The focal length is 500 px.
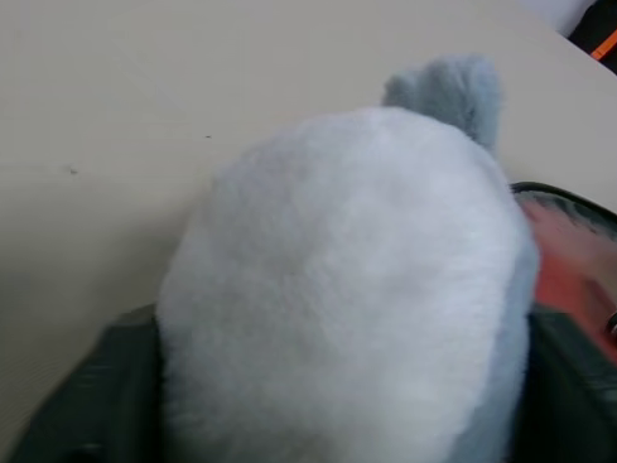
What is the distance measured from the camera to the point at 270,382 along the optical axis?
0.063 meters

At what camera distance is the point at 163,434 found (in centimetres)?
7.1

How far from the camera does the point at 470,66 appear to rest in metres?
0.101

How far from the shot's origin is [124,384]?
0.209ft

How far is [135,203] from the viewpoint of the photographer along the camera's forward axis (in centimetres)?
15.2

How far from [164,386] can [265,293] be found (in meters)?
0.023

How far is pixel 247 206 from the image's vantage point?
0.073 meters

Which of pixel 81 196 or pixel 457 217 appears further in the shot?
pixel 81 196

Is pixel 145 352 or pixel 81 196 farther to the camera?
pixel 81 196

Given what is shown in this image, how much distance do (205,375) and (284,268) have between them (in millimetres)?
19

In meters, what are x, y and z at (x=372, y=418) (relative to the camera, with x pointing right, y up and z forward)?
(0.008, -0.023, 0.060)

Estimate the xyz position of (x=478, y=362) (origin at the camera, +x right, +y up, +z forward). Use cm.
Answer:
(2.3, -1.8, 6.6)

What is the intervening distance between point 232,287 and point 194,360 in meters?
0.012

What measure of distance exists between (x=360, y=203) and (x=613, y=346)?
0.137 metres

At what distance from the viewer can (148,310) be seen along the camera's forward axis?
8.4cm

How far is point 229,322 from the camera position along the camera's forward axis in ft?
0.220

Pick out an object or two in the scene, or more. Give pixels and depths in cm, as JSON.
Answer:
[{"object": "wad", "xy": [348, 316], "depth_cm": 6.2}]

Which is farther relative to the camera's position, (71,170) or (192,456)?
(71,170)
